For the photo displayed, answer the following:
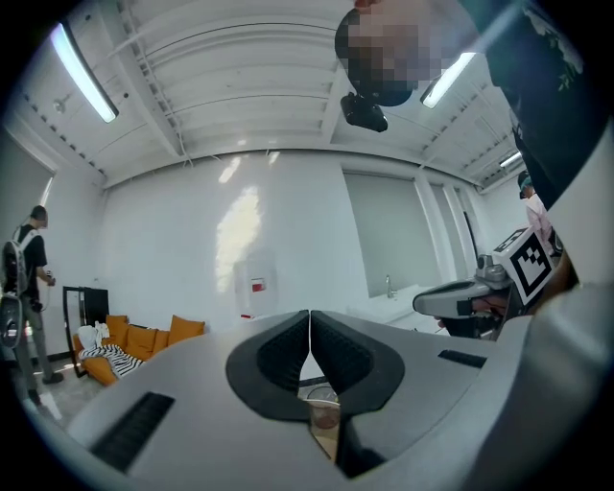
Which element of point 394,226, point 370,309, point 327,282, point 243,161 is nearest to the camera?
point 370,309

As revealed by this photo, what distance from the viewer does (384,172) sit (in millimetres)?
2152

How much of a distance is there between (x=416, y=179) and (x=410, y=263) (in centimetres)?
169.5

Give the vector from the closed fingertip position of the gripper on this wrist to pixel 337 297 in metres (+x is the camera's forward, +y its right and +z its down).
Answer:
(1.293, 0.273, 0.510)

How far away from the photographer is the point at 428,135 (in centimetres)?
163.3

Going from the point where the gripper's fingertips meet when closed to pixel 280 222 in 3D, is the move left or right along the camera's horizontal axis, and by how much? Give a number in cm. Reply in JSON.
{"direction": "left", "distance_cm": 31.5}

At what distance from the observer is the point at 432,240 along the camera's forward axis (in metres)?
2.070

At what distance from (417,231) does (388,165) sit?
1186 mm

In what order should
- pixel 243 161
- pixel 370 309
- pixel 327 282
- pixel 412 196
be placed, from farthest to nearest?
pixel 412 196
pixel 243 161
pixel 327 282
pixel 370 309

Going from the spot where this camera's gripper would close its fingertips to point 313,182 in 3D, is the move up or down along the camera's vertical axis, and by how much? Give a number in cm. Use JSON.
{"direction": "up", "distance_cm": 79.0}

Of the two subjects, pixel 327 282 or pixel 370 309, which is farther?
pixel 327 282

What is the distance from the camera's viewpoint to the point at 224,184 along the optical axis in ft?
4.955

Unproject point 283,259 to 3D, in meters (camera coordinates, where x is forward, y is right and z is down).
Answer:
(1.416, -0.259, 0.169)

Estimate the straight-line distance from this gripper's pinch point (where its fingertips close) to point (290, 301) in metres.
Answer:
1.331

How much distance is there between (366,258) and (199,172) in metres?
2.421

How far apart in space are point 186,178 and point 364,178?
2.537 m

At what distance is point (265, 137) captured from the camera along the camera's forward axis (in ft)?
5.177

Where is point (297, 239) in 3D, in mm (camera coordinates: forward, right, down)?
(1490, -121, -33)

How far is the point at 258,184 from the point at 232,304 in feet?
4.359

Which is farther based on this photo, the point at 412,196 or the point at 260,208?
the point at 412,196

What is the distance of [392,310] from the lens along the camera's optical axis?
1.047 meters

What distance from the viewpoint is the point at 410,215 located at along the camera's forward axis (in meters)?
2.092

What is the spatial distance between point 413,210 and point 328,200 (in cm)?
163.7

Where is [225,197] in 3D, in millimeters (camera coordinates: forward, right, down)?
(1477, -952, -518)

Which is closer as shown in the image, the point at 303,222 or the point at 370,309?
the point at 370,309

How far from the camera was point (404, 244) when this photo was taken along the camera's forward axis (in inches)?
75.45

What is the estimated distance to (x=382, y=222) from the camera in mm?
1929
